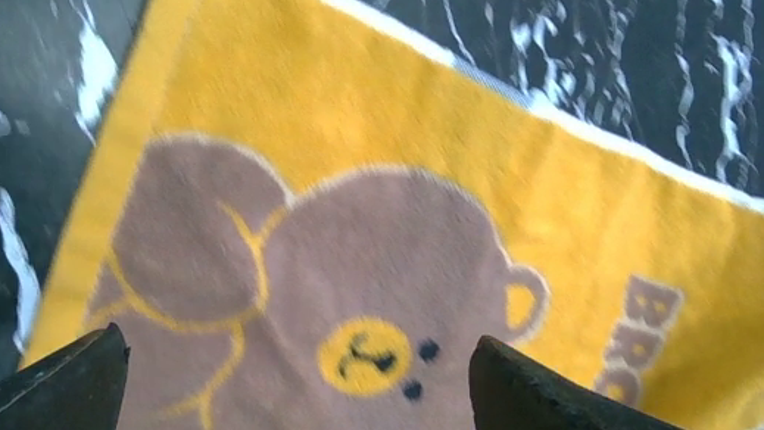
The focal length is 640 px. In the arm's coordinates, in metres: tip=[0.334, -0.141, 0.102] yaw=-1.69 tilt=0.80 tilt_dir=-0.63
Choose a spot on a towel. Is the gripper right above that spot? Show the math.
Towel: pixel (342, 215)
Going straight down, the gripper lands at: (188, 274)
Offset right in the picture ≈ 0.061 m
Offset up in the picture ≈ 0.018 m
Picture right, in the arm's axes = (cos(yaw), sin(yaw)) = (cos(-1.69), sin(-1.69)) = (-0.119, -0.993)
Picture up, in the arm's axes = (-sin(yaw), cos(yaw)) = (0.993, -0.119)
Move = offset right * picture right + offset up * picture up = 0.061 * (-0.119, -0.993) + 0.018 * (0.993, -0.119) = (0.011, -0.063) m
Goal = tip + move = (0.334, -0.141) + (0.011, -0.063) = (0.345, -0.204) m
Length of the move = sqrt(0.011^2 + (-0.063)^2) = 0.064 m
Lined up (within 0.02 m)? 0.064 >= 0.02, so no
